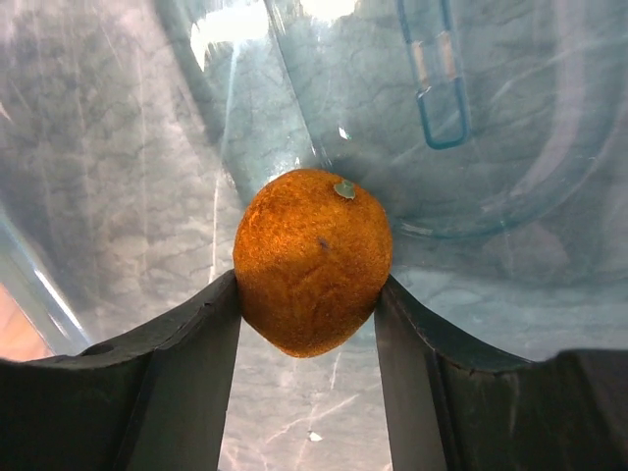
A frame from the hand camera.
<question>what is distance of the yellow-orange fruit at (x=312, y=249) to the camera</question>
<answer>about 117 mm</answer>
<question>Find the true width of the yellow-orange fruit at (x=312, y=249).</question>
<answer>about 52 mm</answer>
